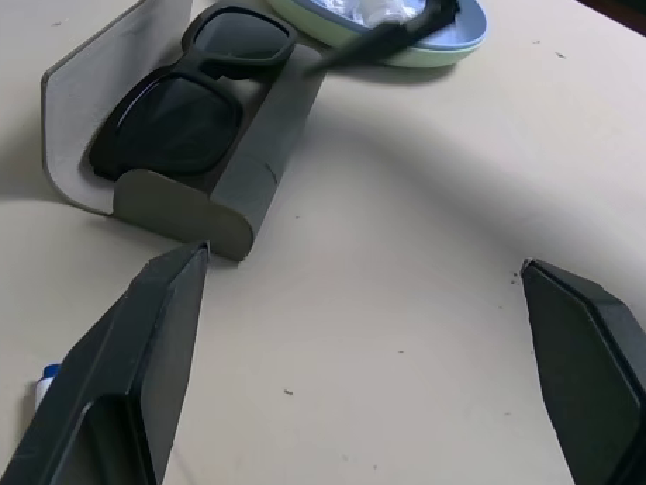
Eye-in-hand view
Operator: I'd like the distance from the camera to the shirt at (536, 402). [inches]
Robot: not found
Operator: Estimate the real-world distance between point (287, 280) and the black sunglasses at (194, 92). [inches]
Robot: 4.2 inches
